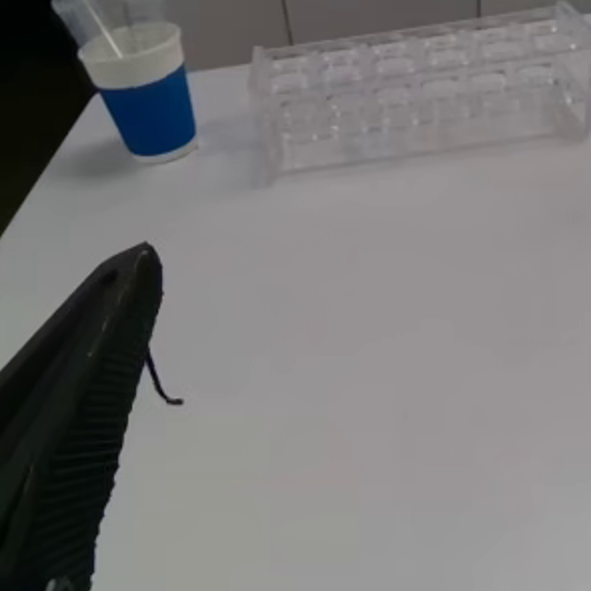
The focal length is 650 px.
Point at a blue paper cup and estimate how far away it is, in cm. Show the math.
Pixel: (139, 73)
Edges: (127, 29), (149, 162)
Size in the image = sqrt((149 - 127)^2 + (162 - 29)^2) = 135 px
Real size ≈ 10.1 cm
Depth = focal length * real size / size in the image = 650 * 10.1 / 135 = 48.6 cm
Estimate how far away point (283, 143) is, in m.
0.47
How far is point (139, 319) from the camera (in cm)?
10.5
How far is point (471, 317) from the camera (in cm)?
34.7
